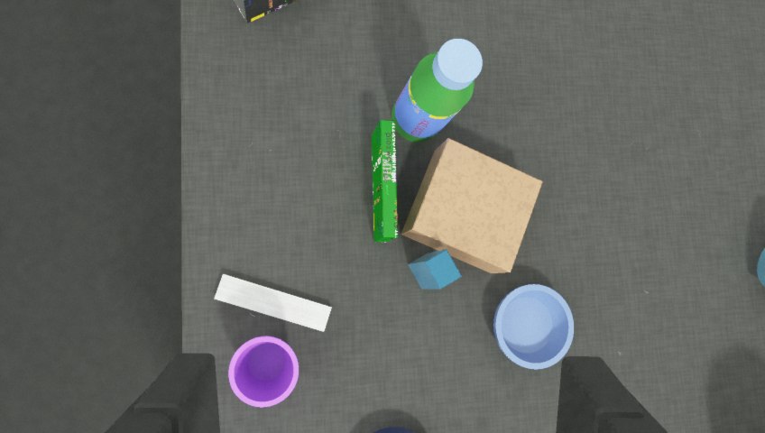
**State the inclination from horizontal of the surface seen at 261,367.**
0 degrees.

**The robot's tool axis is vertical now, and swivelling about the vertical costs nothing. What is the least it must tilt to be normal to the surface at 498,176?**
0 degrees.

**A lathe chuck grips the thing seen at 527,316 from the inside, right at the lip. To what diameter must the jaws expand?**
5.8 centimeters.

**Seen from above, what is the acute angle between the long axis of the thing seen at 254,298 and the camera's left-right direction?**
17 degrees.

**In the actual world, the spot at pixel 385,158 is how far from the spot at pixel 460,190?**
6.4 centimeters.

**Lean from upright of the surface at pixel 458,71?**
90 degrees.

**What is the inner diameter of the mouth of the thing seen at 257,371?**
4.0 centimeters.

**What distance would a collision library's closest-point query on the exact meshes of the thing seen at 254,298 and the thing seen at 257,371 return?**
1.6 centimeters.

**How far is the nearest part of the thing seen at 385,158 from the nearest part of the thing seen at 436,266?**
2.5 centimeters.

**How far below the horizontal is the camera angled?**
78 degrees.

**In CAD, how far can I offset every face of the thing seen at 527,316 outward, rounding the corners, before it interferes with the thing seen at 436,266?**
5.0 centimeters.

